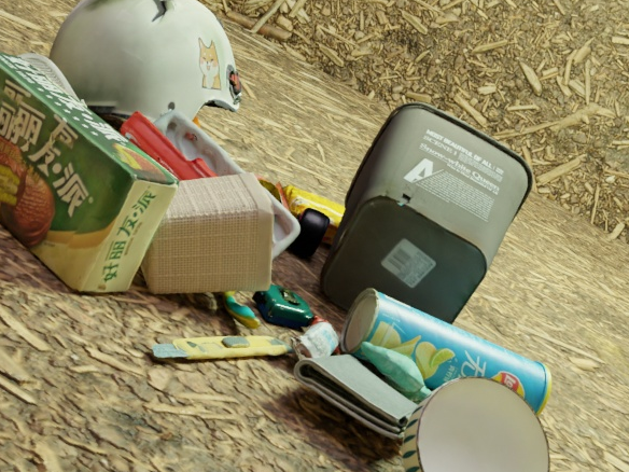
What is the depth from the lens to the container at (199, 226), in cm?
90.1
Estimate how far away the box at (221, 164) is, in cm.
103.3
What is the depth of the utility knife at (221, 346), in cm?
83.7
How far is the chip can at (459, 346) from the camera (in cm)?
99.5
